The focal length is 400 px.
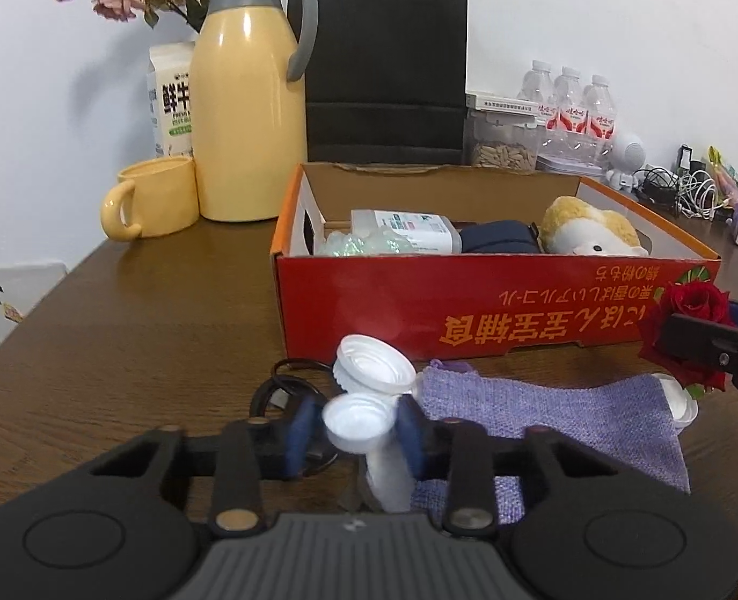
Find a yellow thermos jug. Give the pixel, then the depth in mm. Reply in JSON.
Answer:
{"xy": [246, 107], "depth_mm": 376}

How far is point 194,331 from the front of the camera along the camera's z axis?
25.8cm

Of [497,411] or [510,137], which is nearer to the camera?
[497,411]

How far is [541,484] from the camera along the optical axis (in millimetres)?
72

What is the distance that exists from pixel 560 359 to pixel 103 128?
80.5 cm

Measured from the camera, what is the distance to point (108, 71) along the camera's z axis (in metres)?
0.53

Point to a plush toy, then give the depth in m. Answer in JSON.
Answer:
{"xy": [589, 233], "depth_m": 0.268}

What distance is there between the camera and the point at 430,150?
54.7 cm

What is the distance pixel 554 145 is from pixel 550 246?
41.4cm

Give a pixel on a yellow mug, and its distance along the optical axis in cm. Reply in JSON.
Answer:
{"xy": [154, 203], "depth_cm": 39.2}

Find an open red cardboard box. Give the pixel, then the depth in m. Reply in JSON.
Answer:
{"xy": [466, 289], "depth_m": 0.206}

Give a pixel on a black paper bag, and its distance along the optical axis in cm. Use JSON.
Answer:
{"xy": [385, 64], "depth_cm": 49.0}

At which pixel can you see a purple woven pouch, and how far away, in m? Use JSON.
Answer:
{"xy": [546, 407], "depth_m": 0.179}

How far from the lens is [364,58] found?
48.7 cm

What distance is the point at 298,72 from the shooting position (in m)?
0.37

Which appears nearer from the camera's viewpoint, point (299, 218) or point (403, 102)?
point (299, 218)

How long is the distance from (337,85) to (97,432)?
20.08 inches

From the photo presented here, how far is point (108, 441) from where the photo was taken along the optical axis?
0.554 ft

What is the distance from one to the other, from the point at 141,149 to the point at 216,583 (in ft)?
2.53

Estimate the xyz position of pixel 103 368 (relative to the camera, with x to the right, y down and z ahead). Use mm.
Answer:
(-173, 45, 218)

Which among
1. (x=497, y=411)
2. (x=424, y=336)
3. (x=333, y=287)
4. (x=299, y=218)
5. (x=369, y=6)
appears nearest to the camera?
(x=497, y=411)

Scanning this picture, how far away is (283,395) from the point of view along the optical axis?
0.640 feet

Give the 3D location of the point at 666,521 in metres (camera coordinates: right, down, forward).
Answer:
(0.053, 0.039, 0.048)
